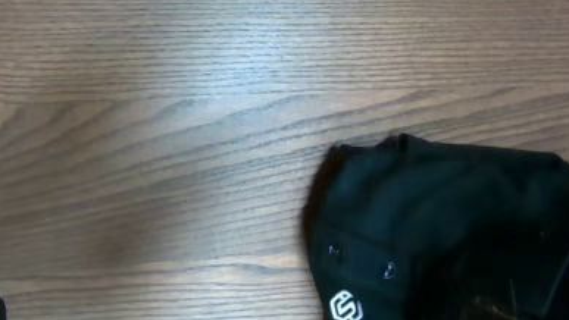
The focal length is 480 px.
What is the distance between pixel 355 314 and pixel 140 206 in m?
0.18

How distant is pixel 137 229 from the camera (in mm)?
341

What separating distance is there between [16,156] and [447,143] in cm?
32.3

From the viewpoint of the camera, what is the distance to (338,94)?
366 mm

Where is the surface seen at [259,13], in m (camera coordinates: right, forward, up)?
(-0.019, 0.345, 0.107)

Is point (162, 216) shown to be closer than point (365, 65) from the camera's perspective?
Yes

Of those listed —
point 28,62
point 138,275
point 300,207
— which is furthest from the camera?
point 300,207

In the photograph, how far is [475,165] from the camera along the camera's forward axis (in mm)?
377

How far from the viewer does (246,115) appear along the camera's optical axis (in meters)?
0.35

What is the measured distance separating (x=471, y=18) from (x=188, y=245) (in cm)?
28.0

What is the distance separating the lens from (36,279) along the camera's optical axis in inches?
12.87

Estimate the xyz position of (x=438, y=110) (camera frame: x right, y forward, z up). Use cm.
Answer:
(12.0, 38.7, 3.9)

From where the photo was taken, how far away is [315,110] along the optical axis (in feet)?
1.19

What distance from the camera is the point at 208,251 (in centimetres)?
35.5

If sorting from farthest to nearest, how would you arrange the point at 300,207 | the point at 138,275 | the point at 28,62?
the point at 300,207, the point at 138,275, the point at 28,62

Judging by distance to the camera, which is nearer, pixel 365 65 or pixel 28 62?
pixel 28 62

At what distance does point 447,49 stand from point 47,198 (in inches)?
12.63

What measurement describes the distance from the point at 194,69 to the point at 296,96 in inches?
3.06

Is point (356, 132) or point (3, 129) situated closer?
point (3, 129)

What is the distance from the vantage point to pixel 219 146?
0.35 metres

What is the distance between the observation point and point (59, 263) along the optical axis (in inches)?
12.98

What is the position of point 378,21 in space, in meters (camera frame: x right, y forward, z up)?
(0.070, 0.367, 0.105)

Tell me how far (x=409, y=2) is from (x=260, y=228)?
20.6cm
